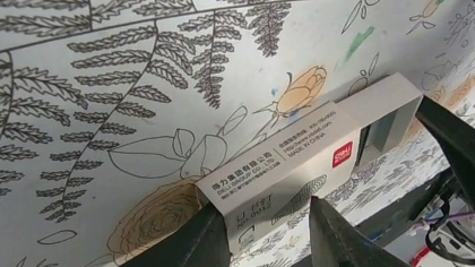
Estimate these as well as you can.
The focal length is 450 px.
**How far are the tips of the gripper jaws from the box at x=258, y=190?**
0.9 inches

